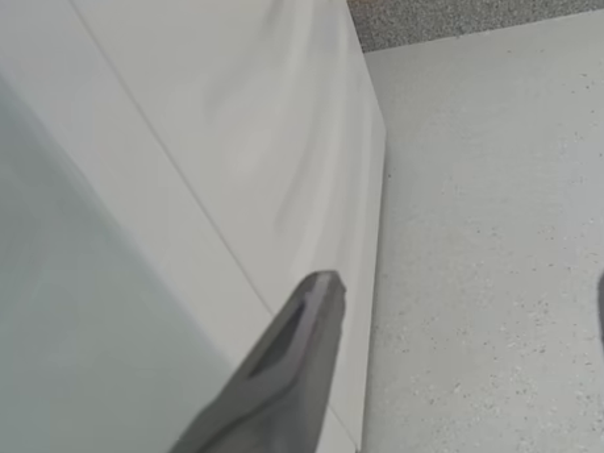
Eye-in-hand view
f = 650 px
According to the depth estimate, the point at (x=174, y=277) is 30.5cm from the camera.
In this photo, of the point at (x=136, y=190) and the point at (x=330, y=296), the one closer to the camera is the point at (x=330, y=296).
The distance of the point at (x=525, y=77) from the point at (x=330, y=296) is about 77.7cm.
